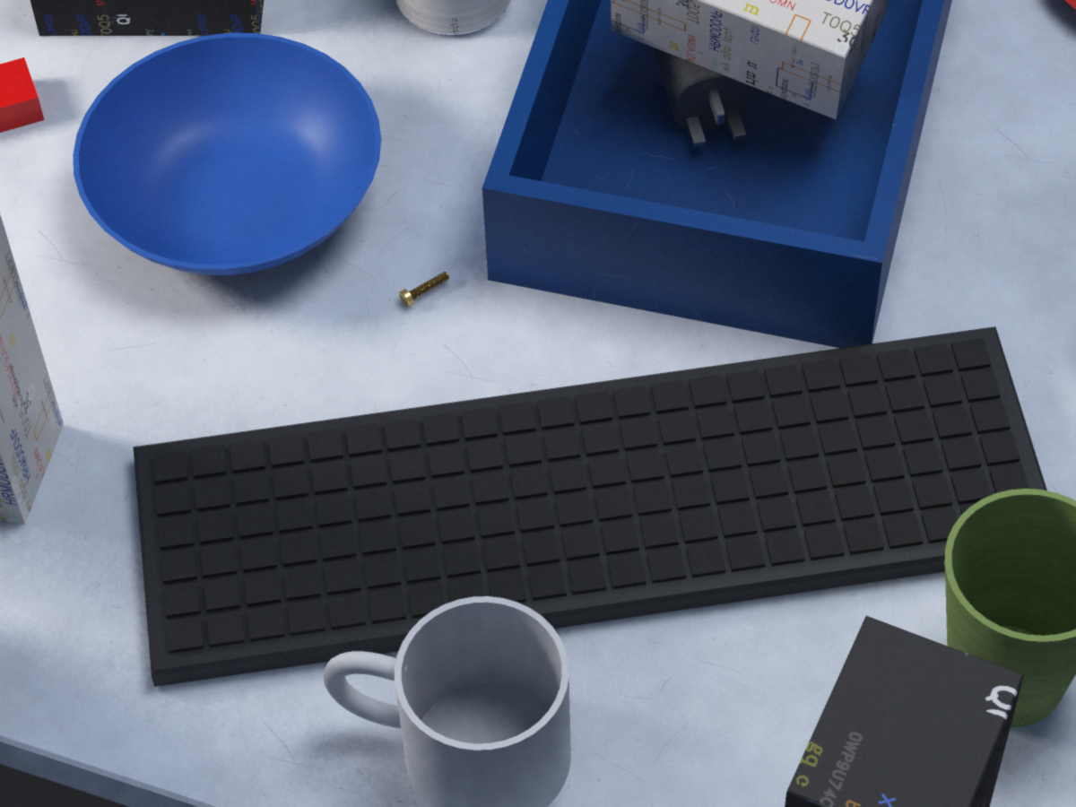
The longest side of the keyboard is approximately 0.43 m.
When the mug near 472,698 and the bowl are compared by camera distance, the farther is the bowl.
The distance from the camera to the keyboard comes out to 1.27 m.
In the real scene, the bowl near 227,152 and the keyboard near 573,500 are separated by 0.30 m, point to point.
